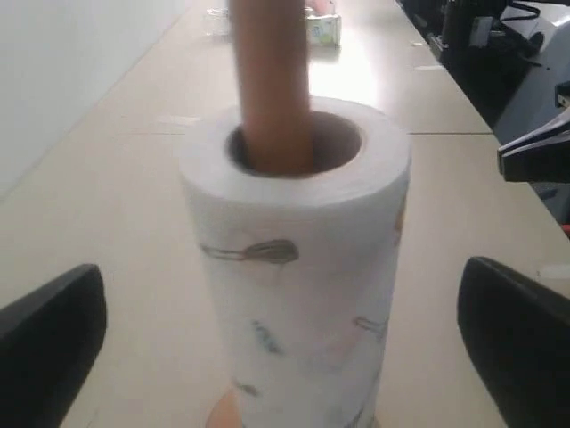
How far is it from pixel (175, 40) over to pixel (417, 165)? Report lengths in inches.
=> 30.2
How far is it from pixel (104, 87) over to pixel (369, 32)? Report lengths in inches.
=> 26.4
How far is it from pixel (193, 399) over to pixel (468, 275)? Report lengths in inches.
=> 11.9
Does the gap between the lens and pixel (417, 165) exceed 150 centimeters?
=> no
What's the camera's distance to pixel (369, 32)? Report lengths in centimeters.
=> 113.7
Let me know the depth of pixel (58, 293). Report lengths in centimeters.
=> 9.7
